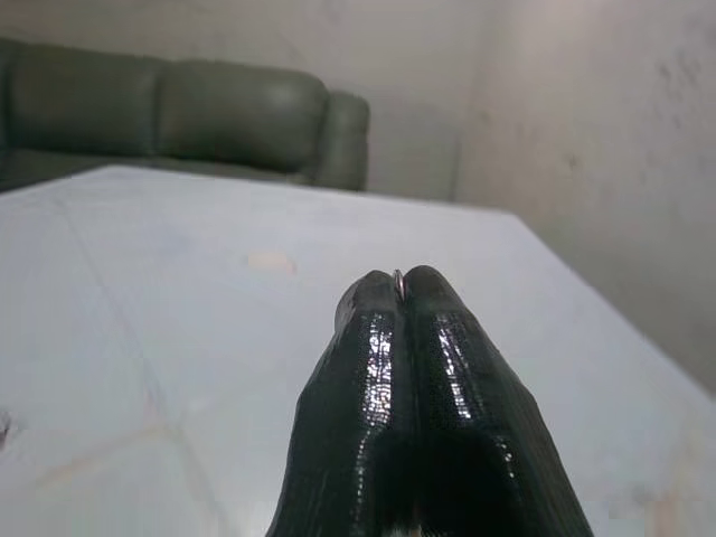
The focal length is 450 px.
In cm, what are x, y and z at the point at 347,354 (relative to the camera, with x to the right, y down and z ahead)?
(-0.2, 1.3, 6.8)

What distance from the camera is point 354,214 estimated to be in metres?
0.798

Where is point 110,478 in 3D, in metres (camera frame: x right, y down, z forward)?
(-0.110, 0.095, 0.202)

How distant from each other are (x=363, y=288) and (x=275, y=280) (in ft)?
1.129

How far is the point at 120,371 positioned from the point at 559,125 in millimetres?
903

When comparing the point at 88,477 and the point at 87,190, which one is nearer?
the point at 88,477

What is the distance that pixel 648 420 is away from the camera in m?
0.291

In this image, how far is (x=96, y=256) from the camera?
16.87 inches

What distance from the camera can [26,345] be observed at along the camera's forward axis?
11.21 inches

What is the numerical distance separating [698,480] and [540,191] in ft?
2.564

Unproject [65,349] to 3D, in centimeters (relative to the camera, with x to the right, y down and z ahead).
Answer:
(-18.4, 5.4, 28.5)

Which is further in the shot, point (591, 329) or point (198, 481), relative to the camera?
point (591, 329)

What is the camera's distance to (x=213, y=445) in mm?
226

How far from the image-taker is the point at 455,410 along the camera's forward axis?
0.200ft

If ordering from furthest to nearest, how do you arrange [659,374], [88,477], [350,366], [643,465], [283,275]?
[283,275], [659,374], [643,465], [88,477], [350,366]

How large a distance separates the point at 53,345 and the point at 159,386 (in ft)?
0.279

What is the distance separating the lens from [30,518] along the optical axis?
18.1 centimetres

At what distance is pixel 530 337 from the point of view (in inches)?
14.96

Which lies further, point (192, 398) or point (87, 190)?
point (87, 190)

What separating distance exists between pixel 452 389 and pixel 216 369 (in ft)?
0.814

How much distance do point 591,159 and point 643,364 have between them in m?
0.545

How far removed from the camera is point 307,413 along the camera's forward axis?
63mm

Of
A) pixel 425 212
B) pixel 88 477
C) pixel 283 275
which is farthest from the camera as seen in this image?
pixel 425 212
